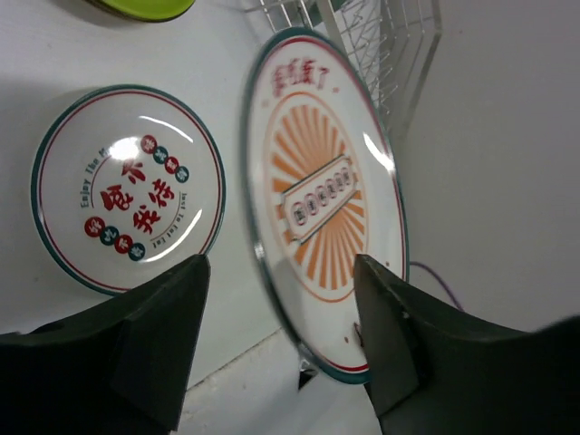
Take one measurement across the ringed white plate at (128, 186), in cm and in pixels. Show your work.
True span: about 17.1 cm
Opposite edges: (36, 227), (213, 140)
Span in the image = sqrt((213 - 36)^2 + (227 - 140)^2) = 197 px
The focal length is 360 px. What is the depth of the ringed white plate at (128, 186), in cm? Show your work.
Depth = focal length * true span / span in the image = 360 * 17.1 / 197 = 31.2 cm
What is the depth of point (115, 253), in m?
0.291
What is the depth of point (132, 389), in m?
0.080
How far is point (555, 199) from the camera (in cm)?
66.2
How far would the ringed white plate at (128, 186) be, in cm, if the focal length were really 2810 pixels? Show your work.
Depth = focal length * true span / span in the image = 2810 * 17.1 / 197 = 243.9 cm
